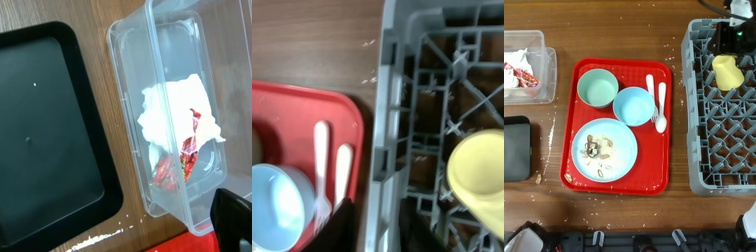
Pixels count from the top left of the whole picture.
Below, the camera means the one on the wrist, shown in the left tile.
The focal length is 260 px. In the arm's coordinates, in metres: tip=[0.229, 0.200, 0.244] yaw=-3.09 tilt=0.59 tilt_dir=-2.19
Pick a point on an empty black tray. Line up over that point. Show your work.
Empty black tray: at (20, 127)
Where the gripper would land: (11, 135)
Offset right in the image ~ 0.010 m
Offset up in the image ~ 0.010 m
Image right, in the arm's axes = (cos(yaw), sin(yaw)) = (cos(-3.09), sin(-3.09)) = (-0.999, -0.052)
Image up, in the arm's axes = (-sin(yaw), cos(yaw)) = (0.052, -0.999)
Move = offset right * image right + offset up * image up = 0.010 * (-0.999, -0.052) + 0.010 * (0.052, -0.999) = (-0.009, -0.011) m
New position = tip + move = (0.229, 0.200) + (-0.009, -0.011) = (0.220, 0.189) m
Length of the move = sqrt((-0.009)**2 + (-0.011)**2) = 0.014 m
Lined up before moving (within 0.02 m)? 0.014 < 0.02, so yes
